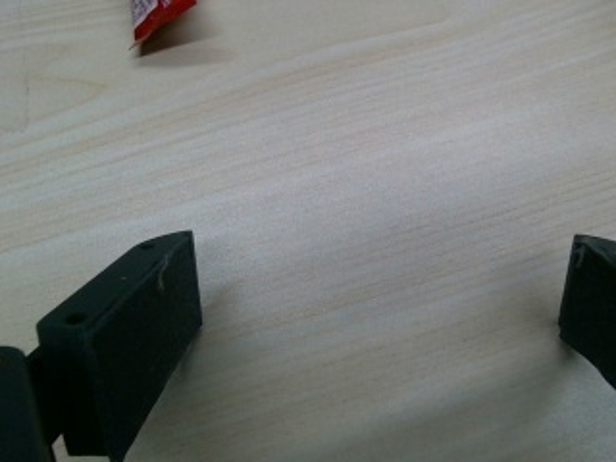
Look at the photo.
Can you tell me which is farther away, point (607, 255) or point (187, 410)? point (187, 410)
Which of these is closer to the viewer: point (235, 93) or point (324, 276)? point (324, 276)
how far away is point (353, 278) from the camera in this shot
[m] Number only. 0.102
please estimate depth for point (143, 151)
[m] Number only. 0.123
